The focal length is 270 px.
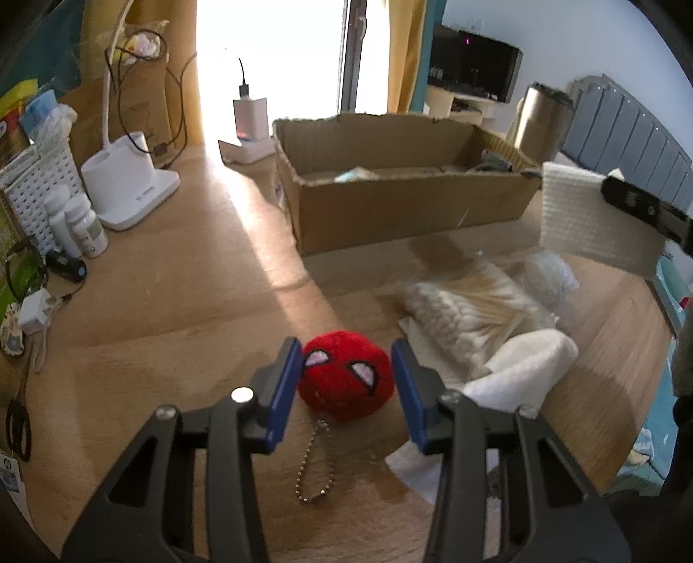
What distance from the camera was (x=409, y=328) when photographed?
6.42 inches

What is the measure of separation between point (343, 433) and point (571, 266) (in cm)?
28.9

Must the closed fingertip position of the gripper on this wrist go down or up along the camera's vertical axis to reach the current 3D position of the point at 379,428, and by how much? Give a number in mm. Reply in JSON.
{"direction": "down", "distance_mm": 43}

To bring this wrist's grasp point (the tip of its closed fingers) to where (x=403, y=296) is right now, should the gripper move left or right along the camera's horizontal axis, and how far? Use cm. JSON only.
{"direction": "right", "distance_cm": 4.1}

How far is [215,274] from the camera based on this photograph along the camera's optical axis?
180 millimetres

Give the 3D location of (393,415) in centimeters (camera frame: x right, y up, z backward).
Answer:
(2.7, -7.3, -12.9)

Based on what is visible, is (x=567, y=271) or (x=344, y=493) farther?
(x=567, y=271)

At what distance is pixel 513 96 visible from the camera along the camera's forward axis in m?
1.261

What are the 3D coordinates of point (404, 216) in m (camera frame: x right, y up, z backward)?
(0.044, 0.047, -0.188)

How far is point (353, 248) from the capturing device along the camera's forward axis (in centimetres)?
20.5

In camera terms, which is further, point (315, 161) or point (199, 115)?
point (199, 115)

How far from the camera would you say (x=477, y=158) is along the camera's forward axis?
0.296 meters

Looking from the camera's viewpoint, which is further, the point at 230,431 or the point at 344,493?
the point at 344,493

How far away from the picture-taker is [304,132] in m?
0.224

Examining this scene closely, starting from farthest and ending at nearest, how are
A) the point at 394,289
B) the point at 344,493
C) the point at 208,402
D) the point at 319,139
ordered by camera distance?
the point at 319,139 → the point at 394,289 → the point at 208,402 → the point at 344,493

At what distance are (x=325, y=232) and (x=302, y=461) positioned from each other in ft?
0.466

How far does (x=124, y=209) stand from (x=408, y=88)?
3.364ft

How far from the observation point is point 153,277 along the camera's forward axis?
17.2cm

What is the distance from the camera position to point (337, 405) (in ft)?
0.371

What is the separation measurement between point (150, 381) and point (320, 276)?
13.7 centimetres

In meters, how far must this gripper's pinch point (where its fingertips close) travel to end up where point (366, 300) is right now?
0.053

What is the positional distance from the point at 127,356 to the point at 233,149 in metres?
0.262

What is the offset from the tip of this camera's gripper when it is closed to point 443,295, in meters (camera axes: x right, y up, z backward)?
(0.058, 0.026, -0.017)

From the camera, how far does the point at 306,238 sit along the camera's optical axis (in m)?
0.180

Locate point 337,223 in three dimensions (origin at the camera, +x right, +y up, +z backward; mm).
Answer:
(-4, 38, -175)

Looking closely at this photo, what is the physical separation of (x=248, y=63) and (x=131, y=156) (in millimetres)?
976

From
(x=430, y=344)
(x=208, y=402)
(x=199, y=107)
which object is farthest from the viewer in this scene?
(x=199, y=107)
